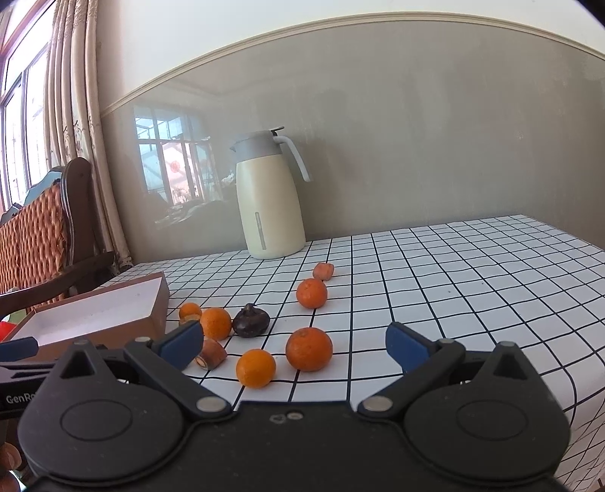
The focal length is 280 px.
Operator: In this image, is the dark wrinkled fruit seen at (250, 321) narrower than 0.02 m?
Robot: no
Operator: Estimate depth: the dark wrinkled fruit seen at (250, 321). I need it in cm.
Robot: Roughly 31 cm.
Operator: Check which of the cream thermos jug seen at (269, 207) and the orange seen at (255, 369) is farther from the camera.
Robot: Farther: the cream thermos jug
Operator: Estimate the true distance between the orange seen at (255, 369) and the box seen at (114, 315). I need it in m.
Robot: It's about 0.36 m.
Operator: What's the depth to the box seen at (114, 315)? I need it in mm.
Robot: That's 428 mm.
